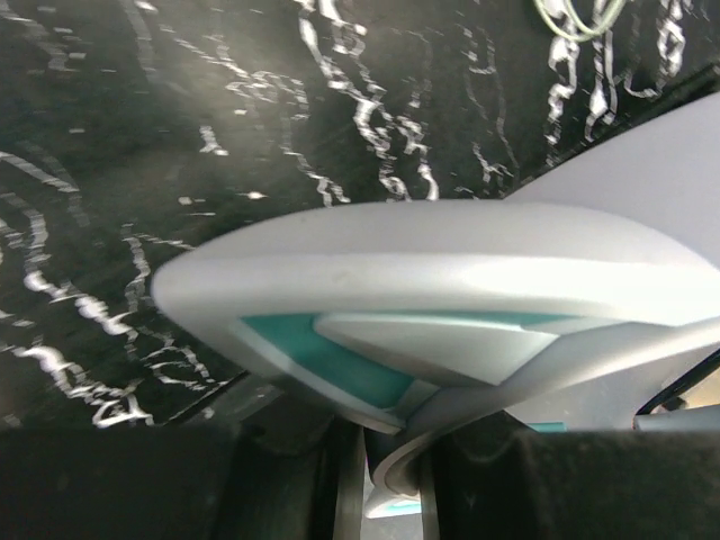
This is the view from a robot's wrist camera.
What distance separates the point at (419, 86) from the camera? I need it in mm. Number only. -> 270
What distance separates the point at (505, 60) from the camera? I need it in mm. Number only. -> 286
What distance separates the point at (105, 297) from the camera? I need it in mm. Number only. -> 251
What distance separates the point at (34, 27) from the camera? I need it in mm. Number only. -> 190
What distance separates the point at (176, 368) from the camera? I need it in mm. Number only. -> 289
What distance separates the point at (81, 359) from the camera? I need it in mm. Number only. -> 261
